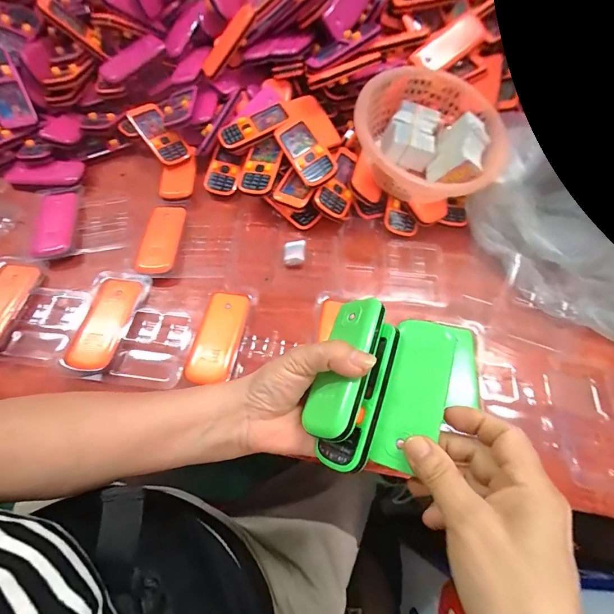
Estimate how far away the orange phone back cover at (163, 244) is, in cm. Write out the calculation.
Opposite edges: (169, 206), (151, 275)
Real span: about 9.0 cm
Apparent span = sqrt((169 - 151)^2 + (275 - 206)^2) = 71 px
Focal length: about 330 px
Depth = focal length * real span / apparent span = 330 * 9.0 / 71 = 41.8 cm
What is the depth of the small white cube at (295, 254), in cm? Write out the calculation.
Opposite edges: (294, 240), (294, 266)
Real span: about 3.2 cm
Apparent span = 266 - 240 = 26 px
Depth = focal length * real span / apparent span = 330 * 3.2 / 26 = 40.6 cm
